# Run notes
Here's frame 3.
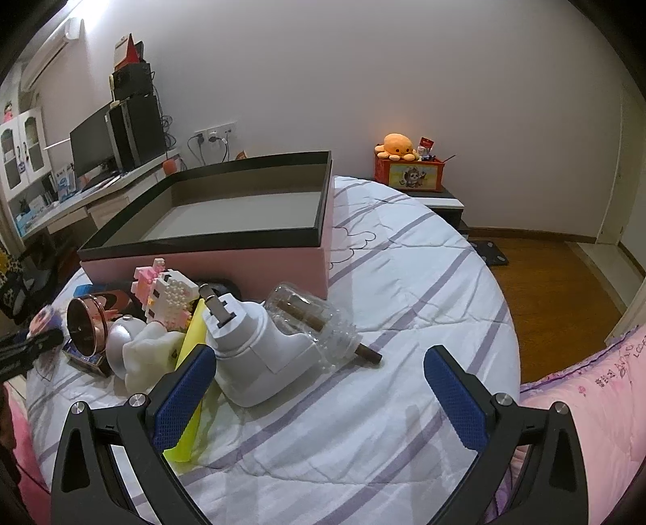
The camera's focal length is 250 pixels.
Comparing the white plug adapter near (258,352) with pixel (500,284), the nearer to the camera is the white plug adapter near (258,352).
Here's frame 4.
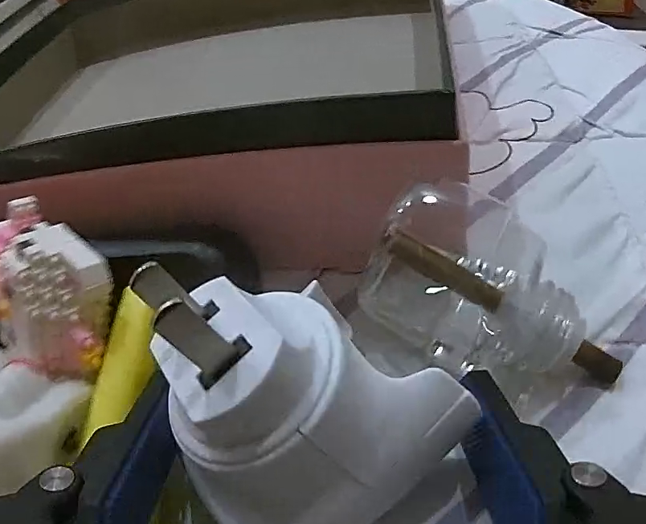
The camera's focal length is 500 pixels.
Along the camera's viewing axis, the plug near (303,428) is 7.8 centimeters out.
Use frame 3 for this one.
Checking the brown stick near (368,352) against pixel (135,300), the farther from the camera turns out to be pixel (135,300).
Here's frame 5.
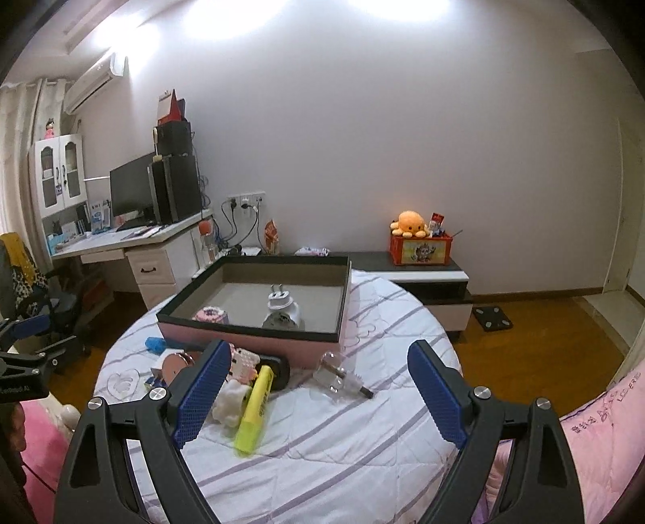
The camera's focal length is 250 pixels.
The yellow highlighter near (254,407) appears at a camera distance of 21.8 centimeters.
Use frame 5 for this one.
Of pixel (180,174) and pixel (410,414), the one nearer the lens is pixel (410,414).
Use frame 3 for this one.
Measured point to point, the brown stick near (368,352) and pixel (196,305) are 11.1 centimeters apart.
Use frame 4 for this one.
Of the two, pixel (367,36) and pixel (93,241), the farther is pixel (367,36).
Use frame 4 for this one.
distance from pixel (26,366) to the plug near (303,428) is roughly 7.2 centimeters
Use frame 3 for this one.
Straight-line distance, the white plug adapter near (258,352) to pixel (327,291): 8.1 centimeters.
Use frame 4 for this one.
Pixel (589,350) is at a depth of 11.0 centimeters.
